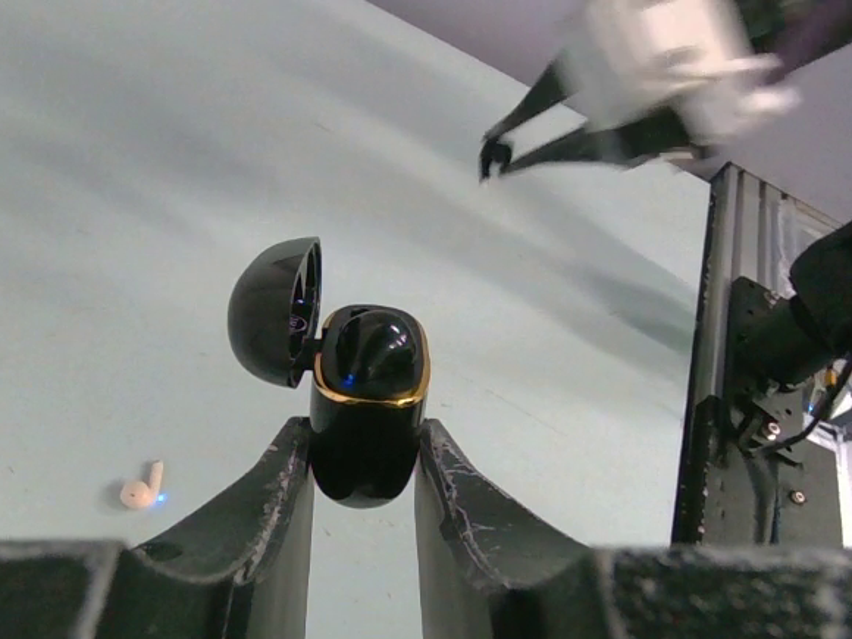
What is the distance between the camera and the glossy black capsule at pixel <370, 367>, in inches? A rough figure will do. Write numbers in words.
Five inches
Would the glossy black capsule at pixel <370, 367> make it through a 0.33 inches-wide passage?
No
